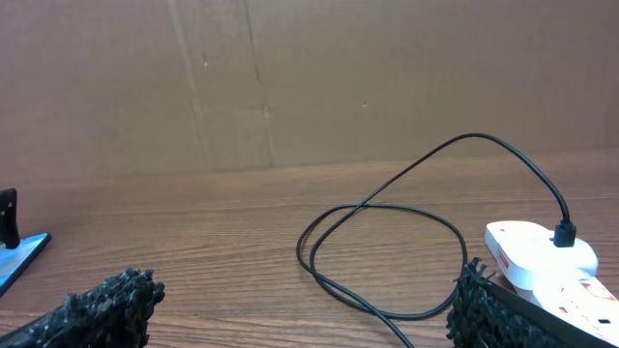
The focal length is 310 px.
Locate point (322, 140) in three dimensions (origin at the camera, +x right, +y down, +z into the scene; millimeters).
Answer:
(32, -64, 627)

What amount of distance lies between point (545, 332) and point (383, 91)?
0.55m

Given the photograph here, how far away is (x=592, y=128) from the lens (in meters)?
0.55

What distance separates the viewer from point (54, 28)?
0.61 metres

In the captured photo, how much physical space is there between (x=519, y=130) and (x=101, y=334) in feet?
2.20

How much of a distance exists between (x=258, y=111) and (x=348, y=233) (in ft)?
1.05

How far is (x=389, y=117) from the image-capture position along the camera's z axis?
59.1 cm

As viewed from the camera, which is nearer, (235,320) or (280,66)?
(235,320)

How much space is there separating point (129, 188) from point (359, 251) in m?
0.52

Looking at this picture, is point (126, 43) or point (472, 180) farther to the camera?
point (126, 43)

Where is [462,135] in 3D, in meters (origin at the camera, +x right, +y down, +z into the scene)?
(0.275, -0.065, 0.550)

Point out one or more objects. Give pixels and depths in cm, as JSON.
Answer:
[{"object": "brown cardboard wall", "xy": [289, 78], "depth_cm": 58.8}]

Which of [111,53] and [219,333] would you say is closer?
[219,333]

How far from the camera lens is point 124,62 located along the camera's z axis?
617mm

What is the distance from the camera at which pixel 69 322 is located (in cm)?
6.2

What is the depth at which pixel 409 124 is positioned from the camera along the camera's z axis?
1.938 feet

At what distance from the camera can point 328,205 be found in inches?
19.53

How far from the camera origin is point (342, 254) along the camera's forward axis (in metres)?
0.39
